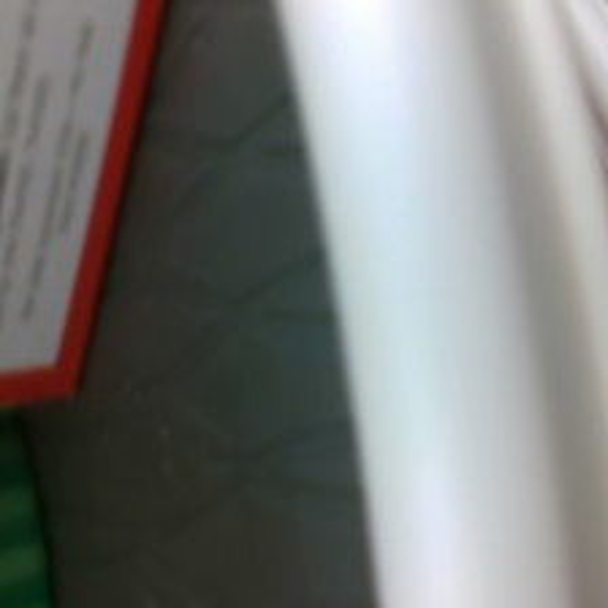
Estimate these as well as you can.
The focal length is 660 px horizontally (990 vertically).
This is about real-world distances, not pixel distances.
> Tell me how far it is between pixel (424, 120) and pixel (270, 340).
2.0 centimetres
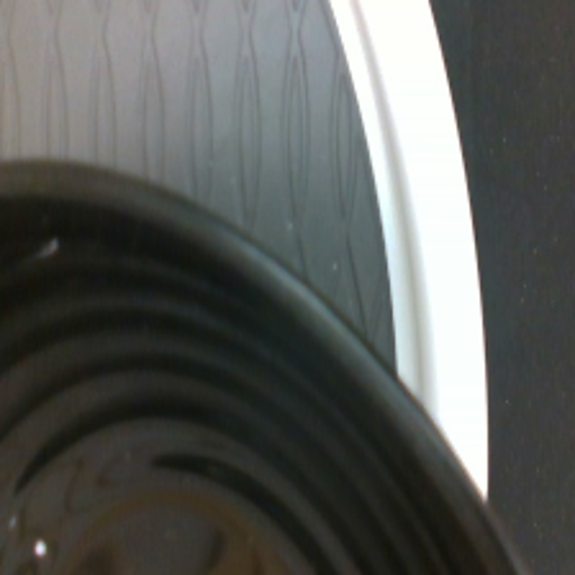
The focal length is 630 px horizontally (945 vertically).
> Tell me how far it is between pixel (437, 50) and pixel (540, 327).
4.5 centimetres
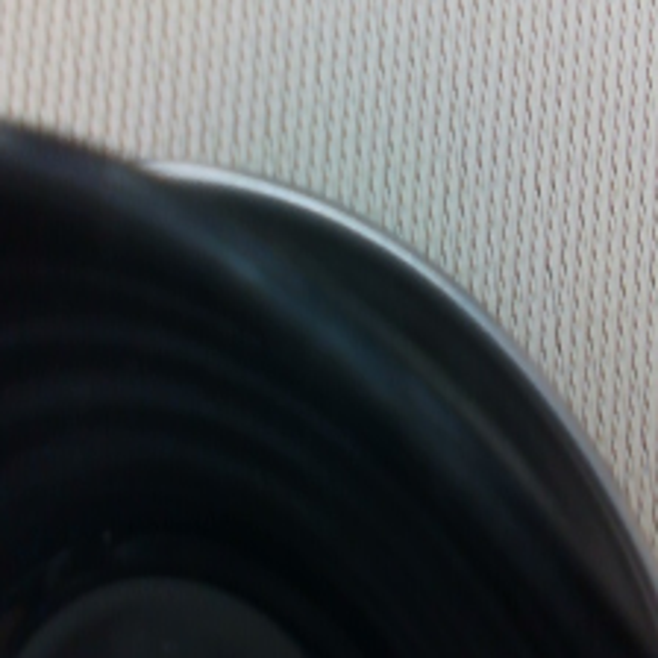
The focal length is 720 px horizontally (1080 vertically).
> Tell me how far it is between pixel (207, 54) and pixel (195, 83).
0.4 centimetres
